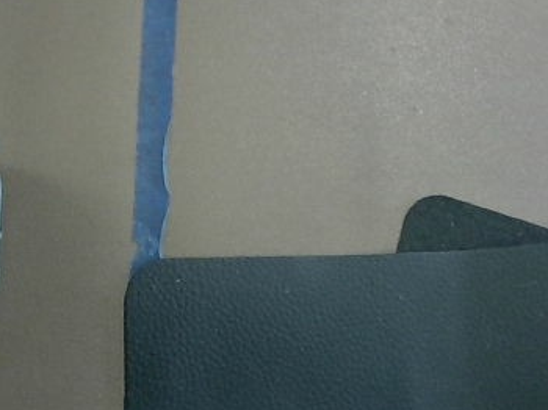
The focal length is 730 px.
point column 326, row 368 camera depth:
199 millimetres
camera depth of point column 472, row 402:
201 millimetres
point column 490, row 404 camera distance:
201 millimetres
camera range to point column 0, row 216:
197 millimetres
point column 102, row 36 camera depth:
218 millimetres
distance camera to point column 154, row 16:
221 millimetres
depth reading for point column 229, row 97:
217 millimetres
